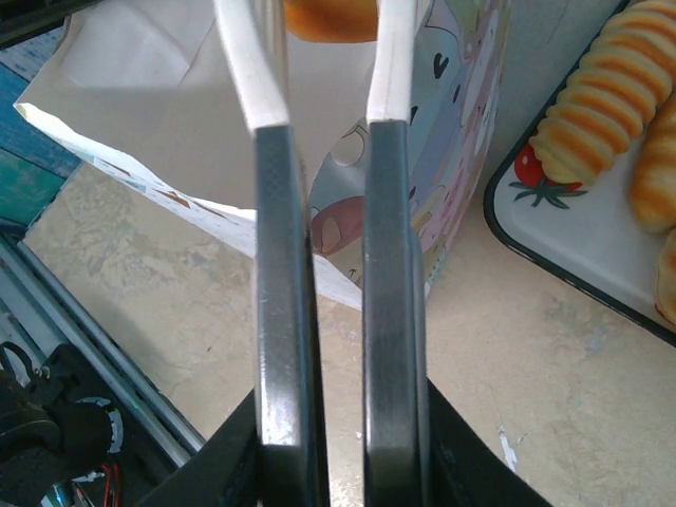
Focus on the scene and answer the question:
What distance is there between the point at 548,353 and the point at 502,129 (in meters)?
0.192

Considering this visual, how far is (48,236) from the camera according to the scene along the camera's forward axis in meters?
0.477

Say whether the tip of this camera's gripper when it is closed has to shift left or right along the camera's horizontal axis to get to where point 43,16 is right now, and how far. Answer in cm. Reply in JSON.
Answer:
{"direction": "left", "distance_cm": 9.7}

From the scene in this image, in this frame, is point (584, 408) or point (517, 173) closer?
point (584, 408)

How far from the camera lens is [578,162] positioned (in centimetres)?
30.5

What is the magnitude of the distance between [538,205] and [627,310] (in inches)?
3.94

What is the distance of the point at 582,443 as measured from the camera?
286 mm

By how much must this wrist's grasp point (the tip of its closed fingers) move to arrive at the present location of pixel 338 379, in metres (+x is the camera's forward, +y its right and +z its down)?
(0.247, -0.001, 0.074)

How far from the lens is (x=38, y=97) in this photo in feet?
0.426

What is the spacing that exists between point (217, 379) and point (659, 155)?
0.396 metres

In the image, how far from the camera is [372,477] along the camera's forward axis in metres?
0.065

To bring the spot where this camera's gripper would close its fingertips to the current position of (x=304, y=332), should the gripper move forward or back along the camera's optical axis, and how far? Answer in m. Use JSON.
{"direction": "back", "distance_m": 0.025}

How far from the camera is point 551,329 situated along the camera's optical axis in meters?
0.310

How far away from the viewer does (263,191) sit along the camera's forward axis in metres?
0.075

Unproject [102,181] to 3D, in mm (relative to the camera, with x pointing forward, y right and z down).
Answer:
(476, -272, -81)

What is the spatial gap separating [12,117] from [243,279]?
0.345 metres

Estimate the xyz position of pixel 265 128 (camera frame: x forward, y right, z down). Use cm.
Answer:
(7.7, -1.4, -2.3)

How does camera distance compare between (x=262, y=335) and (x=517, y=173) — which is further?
(x=517, y=173)

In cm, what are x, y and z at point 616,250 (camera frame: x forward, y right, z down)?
(31.0, 21.1, 0.0)

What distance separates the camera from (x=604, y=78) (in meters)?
0.302

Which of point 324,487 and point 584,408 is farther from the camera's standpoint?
point 584,408

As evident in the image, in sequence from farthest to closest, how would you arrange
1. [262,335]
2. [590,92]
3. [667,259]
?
[590,92]
[667,259]
[262,335]

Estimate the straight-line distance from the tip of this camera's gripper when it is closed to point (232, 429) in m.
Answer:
0.030

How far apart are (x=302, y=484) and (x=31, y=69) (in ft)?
1.857

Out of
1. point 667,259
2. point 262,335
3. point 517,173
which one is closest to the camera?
point 262,335

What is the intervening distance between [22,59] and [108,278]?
0.255 meters

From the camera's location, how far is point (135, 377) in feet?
1.304
